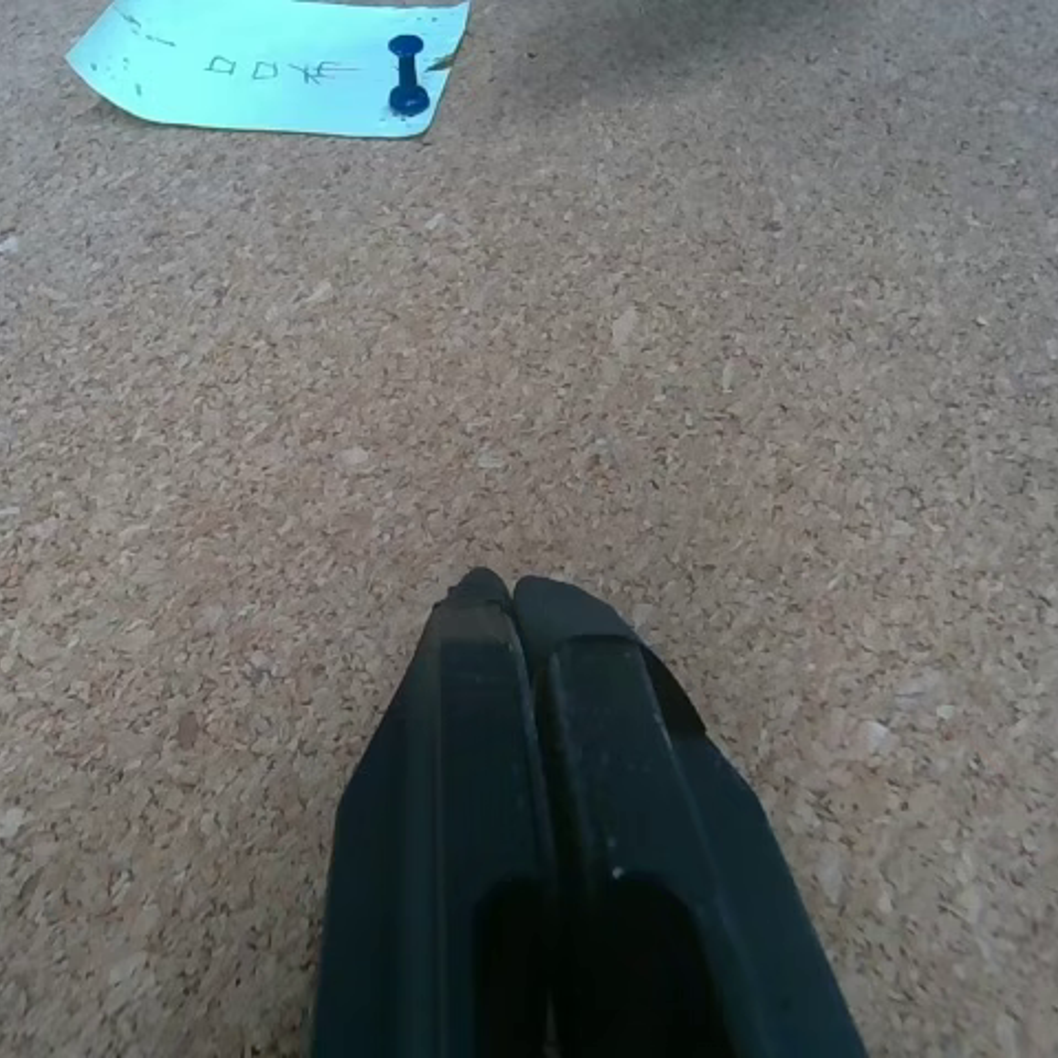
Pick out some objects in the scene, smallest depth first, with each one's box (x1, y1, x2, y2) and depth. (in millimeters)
blue push pin: [388, 35, 430, 117]; 170 mm
cyan paper note: [68, 0, 469, 137]; 184 mm

